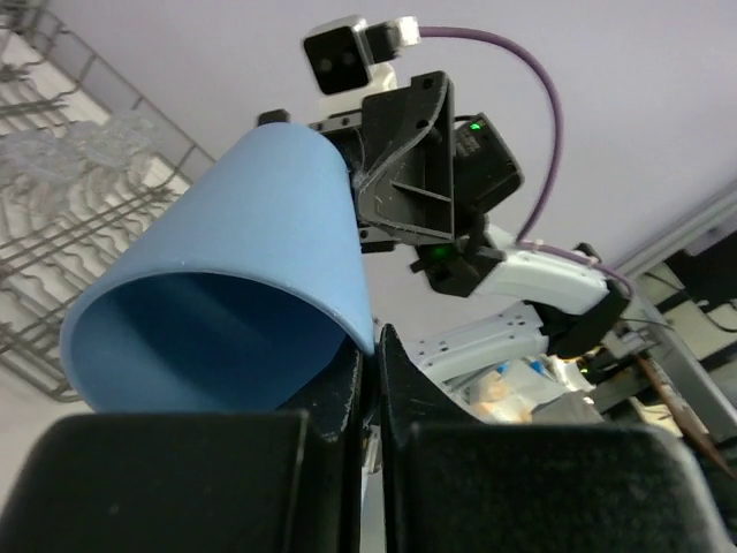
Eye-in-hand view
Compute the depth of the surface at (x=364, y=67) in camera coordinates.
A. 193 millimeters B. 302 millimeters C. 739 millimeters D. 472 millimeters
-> B
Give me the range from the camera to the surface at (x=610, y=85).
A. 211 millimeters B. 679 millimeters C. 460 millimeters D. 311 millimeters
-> B
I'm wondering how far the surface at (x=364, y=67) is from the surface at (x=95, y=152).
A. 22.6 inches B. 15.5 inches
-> B
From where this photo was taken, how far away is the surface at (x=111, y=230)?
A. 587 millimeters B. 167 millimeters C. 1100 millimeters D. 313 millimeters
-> A
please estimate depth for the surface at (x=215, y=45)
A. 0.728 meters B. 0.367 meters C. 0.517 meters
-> A
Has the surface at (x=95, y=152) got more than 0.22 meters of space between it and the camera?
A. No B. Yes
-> B
